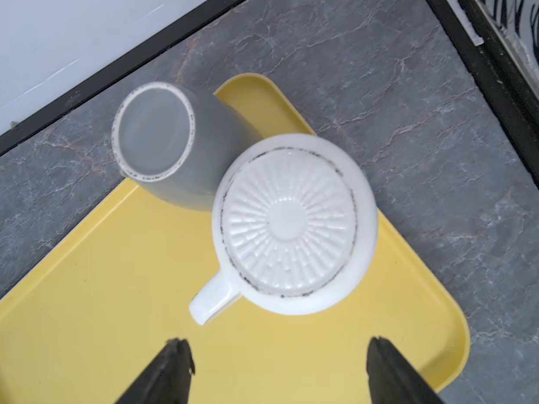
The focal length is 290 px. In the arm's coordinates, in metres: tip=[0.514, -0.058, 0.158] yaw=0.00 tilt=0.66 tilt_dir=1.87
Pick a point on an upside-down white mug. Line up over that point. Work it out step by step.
Upside-down white mug: pixel (293, 226)
Where the gripper would land: (299, 310)
Error right in the picture ~ -0.002 m
Error up in the picture ~ 0.040 m
Picture right, in the arm's axes = (cos(yaw), sin(yaw)) = (cos(0.00), sin(0.00)) = (1.000, 0.000)
Picture up, in the arm's axes = (-sin(yaw), cos(yaw)) = (0.000, 1.000)
Move = error right * picture right + error up * picture up = -0.002 * (1.000, 0.000) + 0.040 * (0.000, 1.000) = (-0.002, 0.040) m
Target = tip + move = (0.514, -0.058) + (-0.002, 0.040) = (0.512, -0.018) m
Distance to move = sqrt((-0.002)**2 + 0.040**2) = 0.040 m
Already lined up (within 0.02 m)? 0.040 >= 0.02, so no
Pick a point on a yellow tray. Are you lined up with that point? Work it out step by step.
Yellow tray: pixel (96, 334)
Where the gripper would land: (299, 310)
Error right in the picture ~ -0.201 m
Error up in the picture ~ -0.048 m
Picture right, in the arm's axes = (cos(yaw), sin(yaw)) = (cos(0.00), sin(0.00)) = (1.000, 0.000)
Picture up, in the arm's axes = (-sin(yaw), cos(yaw)) = (0.000, 1.000)
Move = error right * picture right + error up * picture up = -0.201 * (1.000, 0.000) + (-0.048) * (0.000, 1.000) = (-0.201, -0.048) m
Target = tip + move = (0.514, -0.058) + (-0.201, -0.048) = (0.313, -0.106) m
Distance to move = sqrt((-0.201)**2 + (-0.048)**2) = 0.207 m
Lined up (within 0.02 m)? 0.207 >= 0.02, so no
